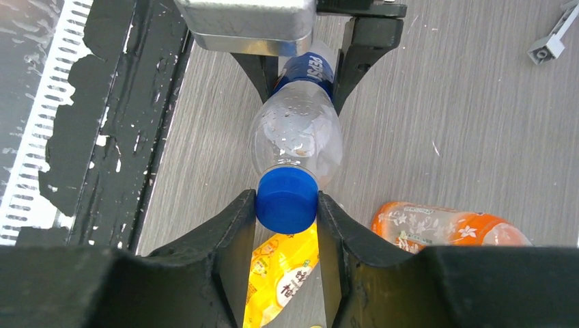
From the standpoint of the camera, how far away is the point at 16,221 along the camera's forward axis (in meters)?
0.305

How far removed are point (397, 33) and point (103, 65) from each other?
330mm

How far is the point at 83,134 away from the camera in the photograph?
1.062 feet

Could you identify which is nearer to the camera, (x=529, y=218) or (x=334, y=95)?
(x=334, y=95)

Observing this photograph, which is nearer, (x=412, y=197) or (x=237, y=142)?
(x=237, y=142)

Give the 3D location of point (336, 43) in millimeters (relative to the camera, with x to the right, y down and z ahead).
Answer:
(63, -170, 412)

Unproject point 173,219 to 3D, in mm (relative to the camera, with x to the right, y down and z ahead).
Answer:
(-139, 64, 348)

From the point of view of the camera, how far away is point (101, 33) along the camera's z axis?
33.1cm

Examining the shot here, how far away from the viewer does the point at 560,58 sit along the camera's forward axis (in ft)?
1.724

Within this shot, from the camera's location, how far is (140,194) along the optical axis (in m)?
0.339

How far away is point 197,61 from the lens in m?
0.362

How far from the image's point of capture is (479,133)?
471 millimetres

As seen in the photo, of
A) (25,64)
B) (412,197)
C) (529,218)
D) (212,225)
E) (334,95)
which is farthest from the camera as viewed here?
(529,218)

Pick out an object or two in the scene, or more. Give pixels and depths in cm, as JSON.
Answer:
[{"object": "yellow label", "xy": [283, 274], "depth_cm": 32.5}, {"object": "blue cap", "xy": [287, 199], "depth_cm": 13.4}]

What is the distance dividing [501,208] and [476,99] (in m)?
0.182

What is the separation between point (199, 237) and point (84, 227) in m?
0.313

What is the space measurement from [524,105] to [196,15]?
0.595m

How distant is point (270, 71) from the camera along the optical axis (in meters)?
0.204
